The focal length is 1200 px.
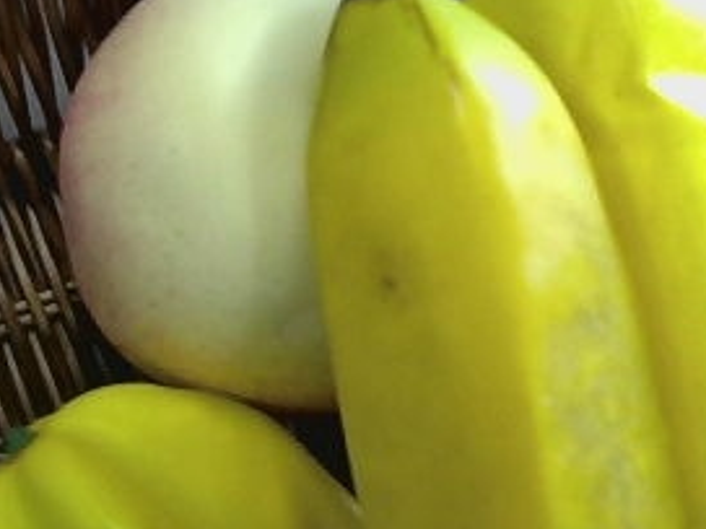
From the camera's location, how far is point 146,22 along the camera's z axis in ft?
0.634

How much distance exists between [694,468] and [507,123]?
0.049 meters

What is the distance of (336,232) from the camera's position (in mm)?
157

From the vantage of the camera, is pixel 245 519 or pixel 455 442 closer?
pixel 455 442

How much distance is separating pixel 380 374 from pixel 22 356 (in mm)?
105

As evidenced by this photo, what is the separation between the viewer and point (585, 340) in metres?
0.150

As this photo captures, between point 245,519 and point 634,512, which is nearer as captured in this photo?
point 634,512

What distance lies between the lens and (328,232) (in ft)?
0.519

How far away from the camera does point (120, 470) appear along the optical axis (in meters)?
0.179

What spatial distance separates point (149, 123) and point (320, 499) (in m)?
0.064

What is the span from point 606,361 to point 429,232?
2.7 cm

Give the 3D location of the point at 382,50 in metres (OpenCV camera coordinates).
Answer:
(0.004, -0.028, 0.157)

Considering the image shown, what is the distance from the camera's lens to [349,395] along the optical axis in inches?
6.17

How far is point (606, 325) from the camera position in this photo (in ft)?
0.502

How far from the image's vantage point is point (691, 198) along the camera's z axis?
0.160 meters

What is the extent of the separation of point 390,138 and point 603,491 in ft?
0.162

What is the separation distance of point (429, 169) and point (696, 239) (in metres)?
0.036

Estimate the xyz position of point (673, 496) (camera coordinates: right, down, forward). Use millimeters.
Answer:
(39, 29, 156)

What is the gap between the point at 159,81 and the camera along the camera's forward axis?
0.185m

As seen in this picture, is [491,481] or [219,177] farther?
[219,177]

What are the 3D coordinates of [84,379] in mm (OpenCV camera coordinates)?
(-53, 23, 235)
